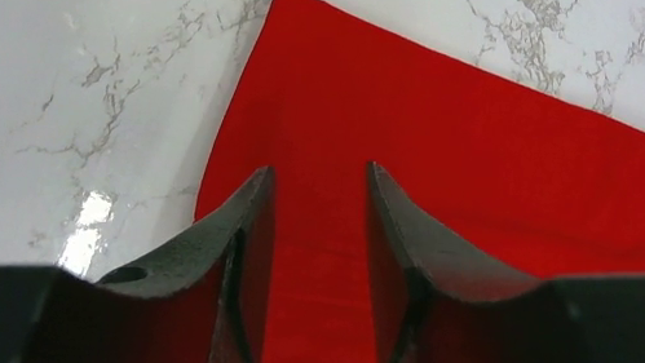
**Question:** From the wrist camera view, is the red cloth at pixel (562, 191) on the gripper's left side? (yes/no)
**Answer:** No.

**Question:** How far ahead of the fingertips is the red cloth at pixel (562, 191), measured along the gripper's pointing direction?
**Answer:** 0.057 m.

